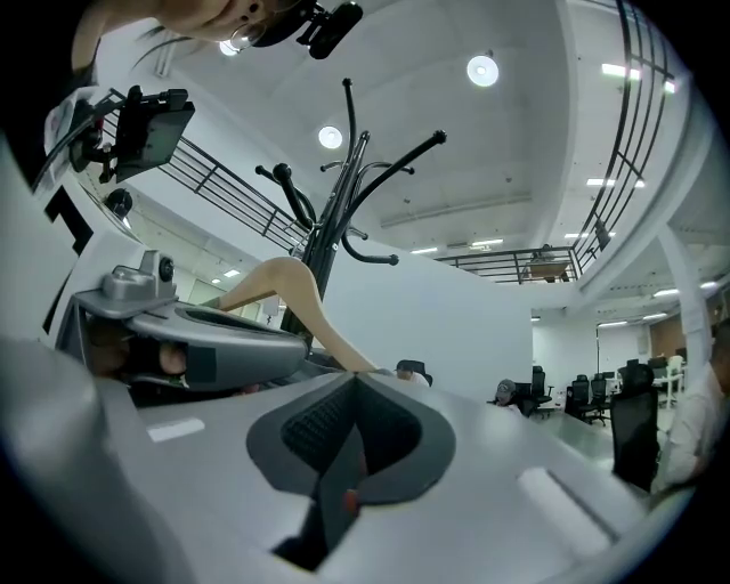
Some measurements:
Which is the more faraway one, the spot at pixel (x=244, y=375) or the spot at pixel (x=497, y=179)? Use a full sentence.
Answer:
Of the spot at pixel (x=244, y=375) and the spot at pixel (x=497, y=179), the one sitting further away is the spot at pixel (x=497, y=179).
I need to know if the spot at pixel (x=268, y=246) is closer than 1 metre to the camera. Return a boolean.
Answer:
false
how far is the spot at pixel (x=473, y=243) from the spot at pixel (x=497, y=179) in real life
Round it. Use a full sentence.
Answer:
A straight line from the spot at pixel (x=497, y=179) to the spot at pixel (x=473, y=243) would be 2.2 metres long.
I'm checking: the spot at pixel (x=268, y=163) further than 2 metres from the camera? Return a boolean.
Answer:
true
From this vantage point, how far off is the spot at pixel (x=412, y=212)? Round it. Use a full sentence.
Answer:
The spot at pixel (x=412, y=212) appears at a camera distance of 5.1 metres.
